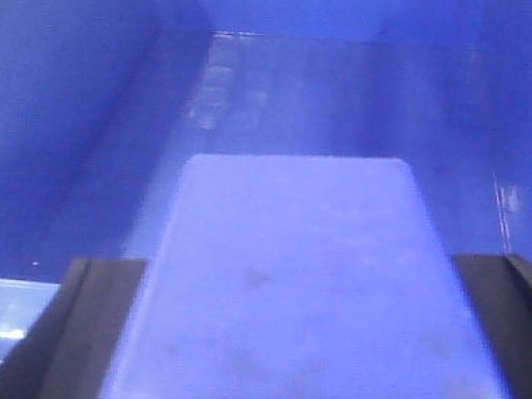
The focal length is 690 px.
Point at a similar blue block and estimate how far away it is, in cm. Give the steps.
Location: (304, 338)
Endpoints: (130, 315), (473, 315)
Size in pixels = 473 - 130 = 343 px
True size ≈ 3.8 cm
Distance = focal length * true size / size in pixels = 690 * 3.8 / 343 = 7.6 cm
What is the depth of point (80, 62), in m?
0.510
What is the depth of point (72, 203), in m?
0.490
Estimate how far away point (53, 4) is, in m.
0.467
